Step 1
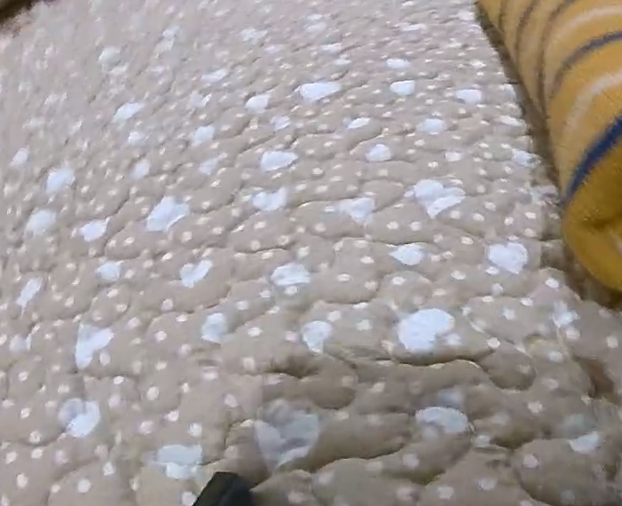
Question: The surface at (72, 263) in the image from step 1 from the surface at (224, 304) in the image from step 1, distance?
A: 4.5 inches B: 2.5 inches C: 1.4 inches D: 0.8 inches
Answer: B: 2.5 inches

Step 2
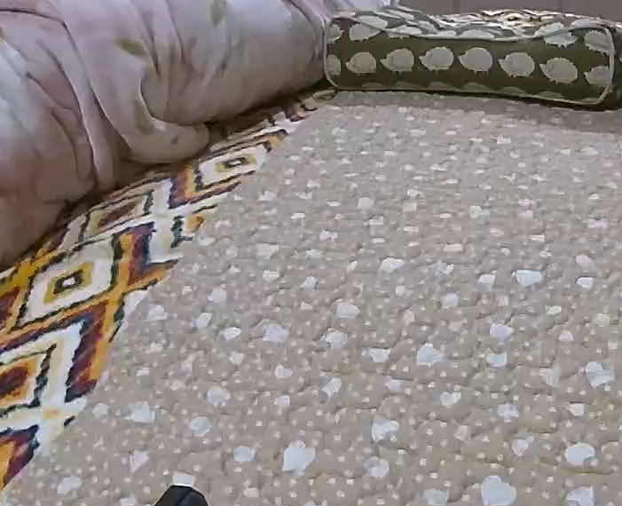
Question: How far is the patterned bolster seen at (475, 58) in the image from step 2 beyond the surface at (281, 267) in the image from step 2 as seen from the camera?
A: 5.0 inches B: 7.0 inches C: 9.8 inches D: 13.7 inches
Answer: C: 9.8 inches

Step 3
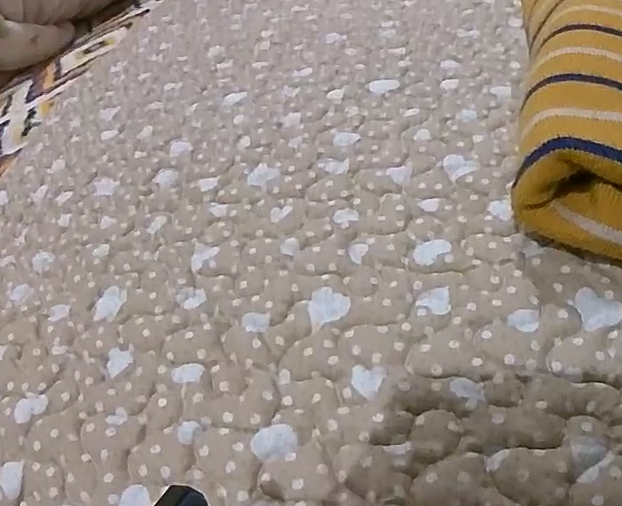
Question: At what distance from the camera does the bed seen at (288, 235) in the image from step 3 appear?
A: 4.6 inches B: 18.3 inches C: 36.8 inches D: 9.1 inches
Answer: D: 9.1 inches

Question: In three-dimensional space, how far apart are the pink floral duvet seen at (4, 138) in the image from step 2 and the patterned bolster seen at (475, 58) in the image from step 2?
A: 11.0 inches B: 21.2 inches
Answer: B: 21.2 inches

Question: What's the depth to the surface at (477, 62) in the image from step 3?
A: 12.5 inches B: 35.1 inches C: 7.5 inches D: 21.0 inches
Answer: A: 12.5 inches

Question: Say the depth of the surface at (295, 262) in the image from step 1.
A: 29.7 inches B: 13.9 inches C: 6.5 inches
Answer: C: 6.5 inches

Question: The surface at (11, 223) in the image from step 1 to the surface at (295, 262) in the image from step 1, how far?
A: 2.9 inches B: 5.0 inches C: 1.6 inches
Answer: B: 5.0 inches

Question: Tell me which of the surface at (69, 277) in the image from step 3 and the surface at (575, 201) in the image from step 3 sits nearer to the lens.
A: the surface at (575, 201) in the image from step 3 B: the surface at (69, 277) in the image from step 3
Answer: A: the surface at (575, 201) in the image from step 3

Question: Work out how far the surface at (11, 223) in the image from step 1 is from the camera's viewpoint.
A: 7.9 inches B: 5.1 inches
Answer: A: 7.9 inches

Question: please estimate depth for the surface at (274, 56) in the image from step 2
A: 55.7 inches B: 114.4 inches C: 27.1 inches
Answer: C: 27.1 inches

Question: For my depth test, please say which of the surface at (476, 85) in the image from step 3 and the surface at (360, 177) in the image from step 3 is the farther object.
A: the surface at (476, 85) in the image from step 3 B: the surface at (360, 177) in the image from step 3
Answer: A: the surface at (476, 85) in the image from step 3

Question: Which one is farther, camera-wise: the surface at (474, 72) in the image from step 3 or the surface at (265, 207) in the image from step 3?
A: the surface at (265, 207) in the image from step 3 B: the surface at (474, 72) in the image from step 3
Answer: B: the surface at (474, 72) in the image from step 3

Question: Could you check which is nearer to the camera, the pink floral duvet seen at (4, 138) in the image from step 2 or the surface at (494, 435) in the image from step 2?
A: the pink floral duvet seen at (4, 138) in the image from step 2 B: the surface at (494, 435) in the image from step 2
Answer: B: the surface at (494, 435) in the image from step 2

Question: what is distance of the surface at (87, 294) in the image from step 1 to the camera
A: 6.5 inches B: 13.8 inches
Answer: A: 6.5 inches

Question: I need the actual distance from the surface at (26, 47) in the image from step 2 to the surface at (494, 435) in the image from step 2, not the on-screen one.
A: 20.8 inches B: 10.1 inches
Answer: A: 20.8 inches

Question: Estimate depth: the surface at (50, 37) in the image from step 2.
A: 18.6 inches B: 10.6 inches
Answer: A: 18.6 inches

